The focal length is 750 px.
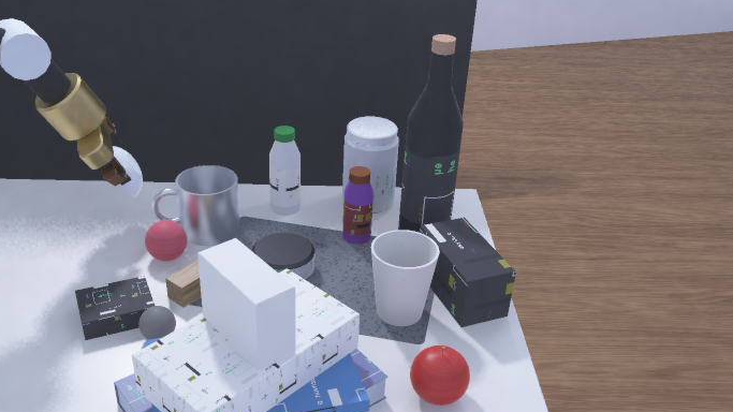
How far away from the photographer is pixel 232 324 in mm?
735

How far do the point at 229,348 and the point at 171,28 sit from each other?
768 millimetres

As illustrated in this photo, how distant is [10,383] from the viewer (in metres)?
0.824

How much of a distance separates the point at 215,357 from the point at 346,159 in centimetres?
47.0

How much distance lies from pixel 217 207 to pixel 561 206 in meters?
1.723

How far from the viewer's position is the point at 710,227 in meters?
2.462

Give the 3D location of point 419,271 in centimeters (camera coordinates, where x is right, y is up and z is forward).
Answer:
(6.2, -7.8, 88.6)

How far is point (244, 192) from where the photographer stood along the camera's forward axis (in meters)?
1.201

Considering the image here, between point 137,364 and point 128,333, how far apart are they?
7.23 inches

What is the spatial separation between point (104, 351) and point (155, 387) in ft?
0.599

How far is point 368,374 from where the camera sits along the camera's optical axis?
81.9 cm

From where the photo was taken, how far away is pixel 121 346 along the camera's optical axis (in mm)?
885

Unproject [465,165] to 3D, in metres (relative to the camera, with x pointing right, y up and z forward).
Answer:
(0.360, 0.147, 2.748)

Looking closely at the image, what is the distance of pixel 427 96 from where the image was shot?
3.260ft

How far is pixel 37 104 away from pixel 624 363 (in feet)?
4.964

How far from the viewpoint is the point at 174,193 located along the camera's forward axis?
1.054 m

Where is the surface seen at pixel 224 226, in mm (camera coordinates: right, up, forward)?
(-202, -30, 1064)

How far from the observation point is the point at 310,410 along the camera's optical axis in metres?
0.749
